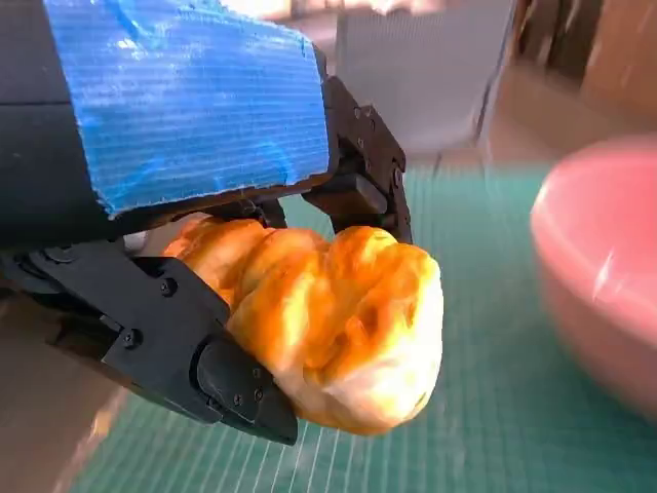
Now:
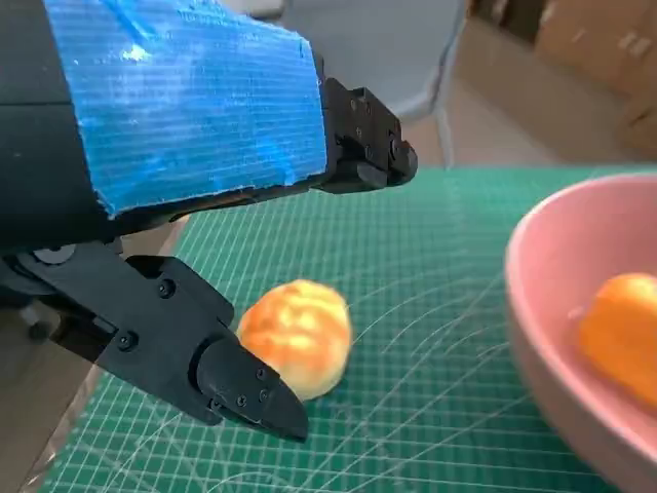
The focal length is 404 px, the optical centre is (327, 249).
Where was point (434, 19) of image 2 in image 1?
[477, 51]
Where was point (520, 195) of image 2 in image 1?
hidden
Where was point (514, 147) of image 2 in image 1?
hidden
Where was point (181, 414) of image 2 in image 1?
hidden
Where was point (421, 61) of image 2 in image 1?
[464, 90]
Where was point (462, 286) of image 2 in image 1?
[502, 265]
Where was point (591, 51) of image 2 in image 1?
[643, 86]
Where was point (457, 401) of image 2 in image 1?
[496, 356]
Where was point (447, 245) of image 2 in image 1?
[487, 232]
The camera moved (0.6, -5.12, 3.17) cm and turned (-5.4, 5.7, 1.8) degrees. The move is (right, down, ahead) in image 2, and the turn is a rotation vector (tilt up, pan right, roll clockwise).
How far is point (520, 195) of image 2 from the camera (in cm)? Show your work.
In image 1: hidden, so can't triangulate
Estimated depth ≈ 38.5 cm
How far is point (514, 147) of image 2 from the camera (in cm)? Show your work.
In image 1: hidden, so can't triangulate
Estimated depth ≈ 173.2 cm
